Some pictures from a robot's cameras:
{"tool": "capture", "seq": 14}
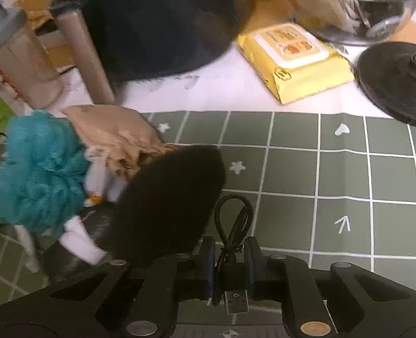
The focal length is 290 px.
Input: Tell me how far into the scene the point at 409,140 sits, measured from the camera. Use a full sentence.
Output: The depth of the point at 409,140 is 9.4 in.
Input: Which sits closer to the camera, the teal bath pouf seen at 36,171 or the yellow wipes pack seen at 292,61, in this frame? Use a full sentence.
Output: From the camera's viewpoint, the closer of the teal bath pouf seen at 36,171 and the yellow wipes pack seen at 292,61 is the teal bath pouf.
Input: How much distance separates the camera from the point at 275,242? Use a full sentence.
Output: The depth at the point at 275,242 is 8.7 in.
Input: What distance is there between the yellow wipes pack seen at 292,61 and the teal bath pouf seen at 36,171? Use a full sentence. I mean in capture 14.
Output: In the real scene, the yellow wipes pack seen at 292,61 and the teal bath pouf seen at 36,171 are separated by 10.5 in, point to point.
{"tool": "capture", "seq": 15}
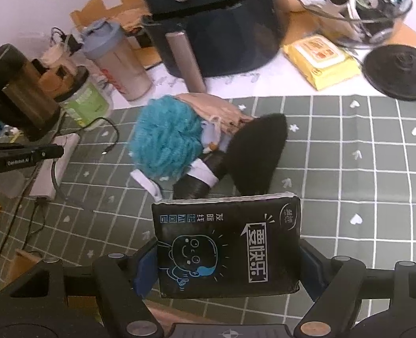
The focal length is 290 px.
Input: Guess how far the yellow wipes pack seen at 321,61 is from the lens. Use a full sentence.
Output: The depth of the yellow wipes pack seen at 321,61 is 17.7 in.
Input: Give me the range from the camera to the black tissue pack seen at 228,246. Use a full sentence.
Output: The camera is separated from the black tissue pack seen at 228,246 by 4.9 in.
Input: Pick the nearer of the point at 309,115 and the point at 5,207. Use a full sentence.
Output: In this photo, of the point at 309,115 and the point at 5,207, the one closer to the camera is the point at 309,115.
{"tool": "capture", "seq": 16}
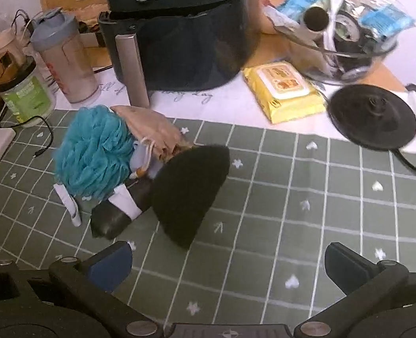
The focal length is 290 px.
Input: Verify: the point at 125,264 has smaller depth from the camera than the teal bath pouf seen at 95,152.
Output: yes
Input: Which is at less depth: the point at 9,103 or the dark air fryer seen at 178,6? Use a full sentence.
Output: Between the point at 9,103 and the dark air fryer seen at 178,6, the one more in the foreground is the dark air fryer seen at 178,6.
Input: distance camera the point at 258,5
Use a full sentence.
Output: From where the picture was taken, the point at 258,5 is about 21.1 in away.
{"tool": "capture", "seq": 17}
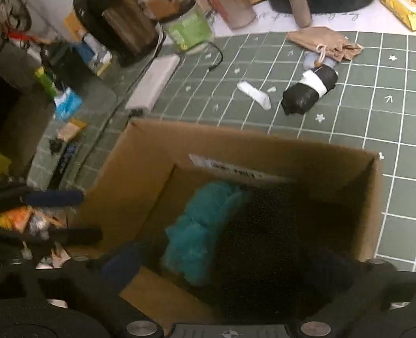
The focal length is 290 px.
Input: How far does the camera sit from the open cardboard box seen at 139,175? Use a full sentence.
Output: The range from the camera to the open cardboard box seen at 139,175 is 13.3 in.
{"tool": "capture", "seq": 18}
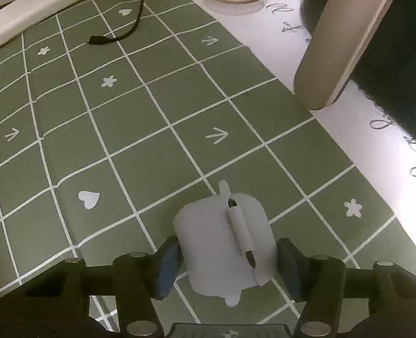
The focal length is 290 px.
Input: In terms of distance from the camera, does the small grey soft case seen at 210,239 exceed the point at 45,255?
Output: no
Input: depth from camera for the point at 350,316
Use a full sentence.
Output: From the lens, the point at 350,316 is about 5.5 in away.
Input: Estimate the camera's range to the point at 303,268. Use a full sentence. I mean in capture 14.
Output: The depth of the point at 303,268 is 3.4 in.
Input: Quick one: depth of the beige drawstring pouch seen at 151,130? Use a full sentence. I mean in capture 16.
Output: The beige drawstring pouch seen at 151,130 is at a depth of 14.6 in.
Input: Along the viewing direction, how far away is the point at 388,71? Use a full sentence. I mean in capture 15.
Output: From the look of it, the point at 388,71 is 16.3 in from the camera.
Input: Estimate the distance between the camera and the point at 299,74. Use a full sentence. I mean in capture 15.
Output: The distance between the lens and the point at 299,74 is 19.7 in.
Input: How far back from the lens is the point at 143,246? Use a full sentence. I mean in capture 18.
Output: The point at 143,246 lies at roughly 6.8 in from the camera.
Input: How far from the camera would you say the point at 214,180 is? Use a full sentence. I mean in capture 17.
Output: From the lens, the point at 214,180 is about 13.0 in away.
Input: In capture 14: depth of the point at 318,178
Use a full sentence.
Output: The distance between the camera and the point at 318,178 comes out to 9.6 in.
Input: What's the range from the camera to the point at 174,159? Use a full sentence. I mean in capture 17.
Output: The point at 174,159 appears at a camera distance of 14.1 in.
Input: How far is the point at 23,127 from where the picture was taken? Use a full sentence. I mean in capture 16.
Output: The distance between the lens and the point at 23,127 is 21.2 in.
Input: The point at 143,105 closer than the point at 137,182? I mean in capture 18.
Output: no
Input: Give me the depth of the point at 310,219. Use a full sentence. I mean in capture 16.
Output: The point at 310,219 has a depth from the camera of 13.0 in.
